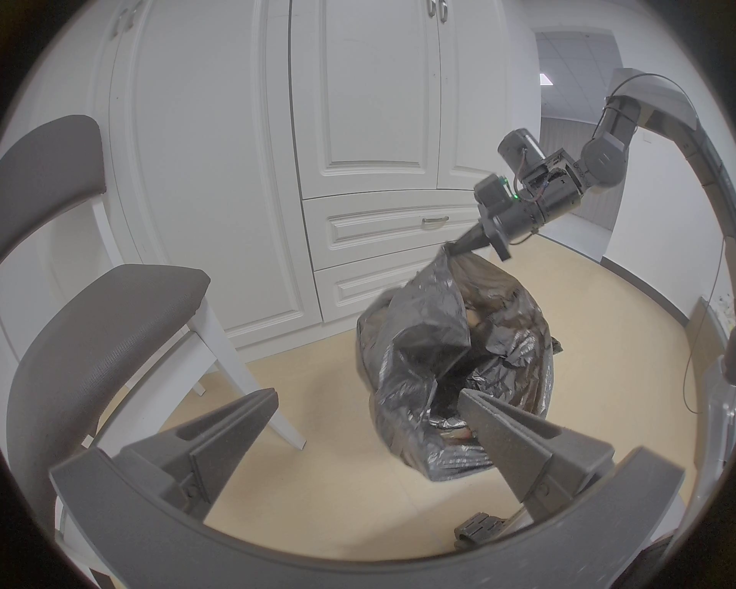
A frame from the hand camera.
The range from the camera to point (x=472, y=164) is 0.543m.
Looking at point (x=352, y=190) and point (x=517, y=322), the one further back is point (x=352, y=190).
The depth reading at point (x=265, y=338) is 0.544m.
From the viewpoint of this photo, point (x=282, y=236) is 0.426m away.
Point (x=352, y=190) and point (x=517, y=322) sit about 0.431m from each other.
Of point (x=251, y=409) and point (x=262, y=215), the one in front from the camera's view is point (x=251, y=409).
